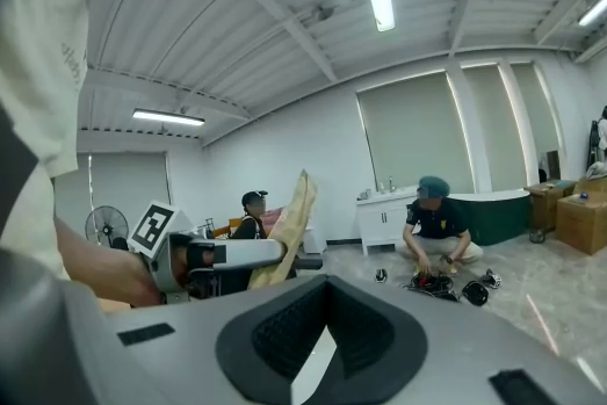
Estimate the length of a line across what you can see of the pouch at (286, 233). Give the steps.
Real size: about 3.7 cm
Edges: (273, 228), (302, 240)
Apparent size = sqrt((302 - 273)^2 + (240 - 228)^2) = 31 px
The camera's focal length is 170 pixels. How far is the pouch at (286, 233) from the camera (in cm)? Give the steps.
Distance = focal length * real size / apparent size = 170 * 3.7 / 31 = 20.3 cm
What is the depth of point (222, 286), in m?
0.171
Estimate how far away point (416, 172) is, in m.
2.645
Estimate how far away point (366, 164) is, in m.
2.875
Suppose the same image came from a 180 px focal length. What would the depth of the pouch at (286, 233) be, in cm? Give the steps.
Distance = focal length * real size / apparent size = 180 * 3.7 / 31 = 21.5 cm
